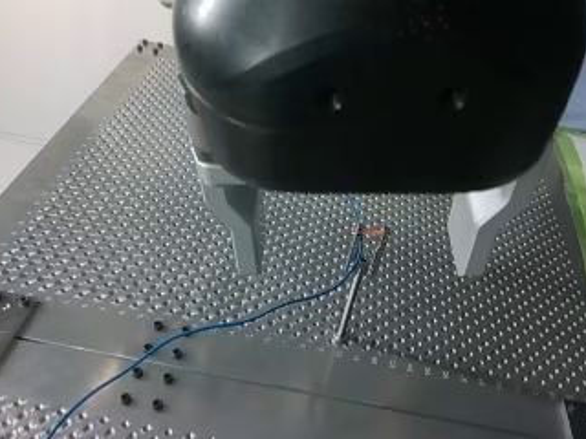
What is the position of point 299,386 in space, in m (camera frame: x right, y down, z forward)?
(0.007, 0.172, 0.567)

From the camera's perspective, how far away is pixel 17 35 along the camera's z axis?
1673mm

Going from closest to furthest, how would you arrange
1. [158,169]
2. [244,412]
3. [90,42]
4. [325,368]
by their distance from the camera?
[244,412] → [325,368] → [158,169] → [90,42]

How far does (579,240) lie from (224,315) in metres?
0.545

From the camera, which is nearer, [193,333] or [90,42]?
[193,333]

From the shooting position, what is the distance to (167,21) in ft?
5.117

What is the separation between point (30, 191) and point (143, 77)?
0.354 m

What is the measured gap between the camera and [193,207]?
759 mm

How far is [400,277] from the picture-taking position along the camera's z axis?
0.708 m

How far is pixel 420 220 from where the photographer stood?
0.802 m

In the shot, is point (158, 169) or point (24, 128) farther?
point (24, 128)

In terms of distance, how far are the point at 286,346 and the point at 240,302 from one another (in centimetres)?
7.9

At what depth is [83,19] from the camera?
1.604 m

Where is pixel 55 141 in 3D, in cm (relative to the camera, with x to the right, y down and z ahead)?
(-34.4, -11.3, 83.2)

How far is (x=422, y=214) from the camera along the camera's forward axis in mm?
813

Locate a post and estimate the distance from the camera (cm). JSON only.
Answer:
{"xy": [350, 306], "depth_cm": 58.7}

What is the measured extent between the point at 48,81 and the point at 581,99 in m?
1.496

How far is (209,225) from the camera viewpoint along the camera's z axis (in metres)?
0.736
